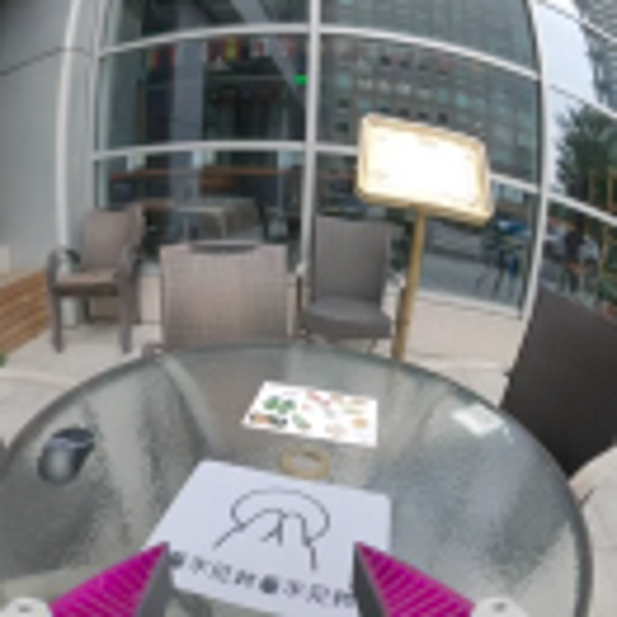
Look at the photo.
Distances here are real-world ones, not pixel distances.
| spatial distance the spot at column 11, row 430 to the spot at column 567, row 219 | 4.0 m. |
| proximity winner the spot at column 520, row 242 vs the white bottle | Not in this picture. |
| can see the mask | 0. |
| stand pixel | column 426, row 171 |
